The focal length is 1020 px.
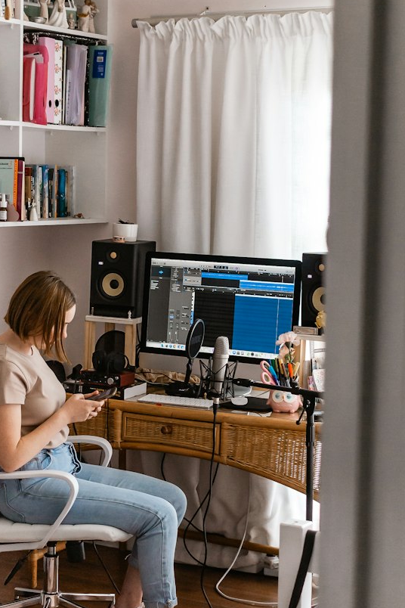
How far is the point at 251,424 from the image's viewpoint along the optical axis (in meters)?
3.65

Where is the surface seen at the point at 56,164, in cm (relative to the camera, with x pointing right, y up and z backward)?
(-66, 63, -460)

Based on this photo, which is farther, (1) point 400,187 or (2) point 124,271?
(2) point 124,271

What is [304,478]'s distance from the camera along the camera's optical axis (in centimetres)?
362

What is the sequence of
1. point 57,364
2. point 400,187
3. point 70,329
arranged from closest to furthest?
point 400,187, point 57,364, point 70,329

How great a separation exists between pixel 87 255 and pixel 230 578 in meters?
1.57

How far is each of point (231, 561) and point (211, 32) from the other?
2161 millimetres

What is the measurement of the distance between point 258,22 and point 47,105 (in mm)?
913

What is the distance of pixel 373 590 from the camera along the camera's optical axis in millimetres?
478

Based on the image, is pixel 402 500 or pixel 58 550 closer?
pixel 402 500

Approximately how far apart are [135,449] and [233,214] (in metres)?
1.03

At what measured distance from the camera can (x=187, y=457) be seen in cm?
435

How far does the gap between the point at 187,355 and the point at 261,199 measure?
70 centimetres

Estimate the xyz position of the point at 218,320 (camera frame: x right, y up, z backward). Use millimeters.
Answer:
(63, -65, -4088)

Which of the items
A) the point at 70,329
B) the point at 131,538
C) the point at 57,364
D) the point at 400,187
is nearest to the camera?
the point at 400,187

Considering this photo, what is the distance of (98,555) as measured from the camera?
4.17m

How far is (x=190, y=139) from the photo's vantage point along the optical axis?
13.9 feet

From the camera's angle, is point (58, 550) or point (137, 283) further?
point (137, 283)

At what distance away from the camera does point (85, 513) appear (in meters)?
3.19

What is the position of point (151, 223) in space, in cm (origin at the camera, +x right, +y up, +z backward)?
(-22, 34, -437)

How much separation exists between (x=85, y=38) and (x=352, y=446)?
4.11 meters

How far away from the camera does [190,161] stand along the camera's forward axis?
426 cm

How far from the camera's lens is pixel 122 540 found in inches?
125
